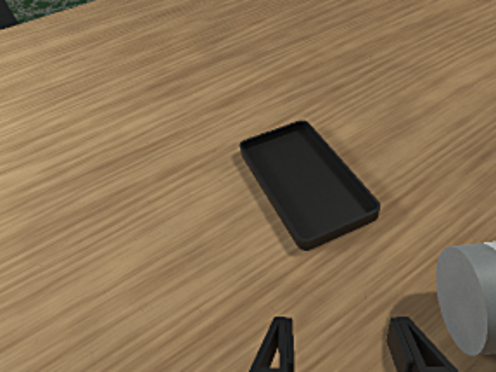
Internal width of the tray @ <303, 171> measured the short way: 0.058 m
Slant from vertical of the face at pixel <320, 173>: 90°
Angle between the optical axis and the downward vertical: 45°
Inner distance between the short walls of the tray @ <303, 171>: 0.109 m
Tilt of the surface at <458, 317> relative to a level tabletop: 90°
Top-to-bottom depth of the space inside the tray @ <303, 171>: 0.008 m
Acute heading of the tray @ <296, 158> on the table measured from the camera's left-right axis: 68°
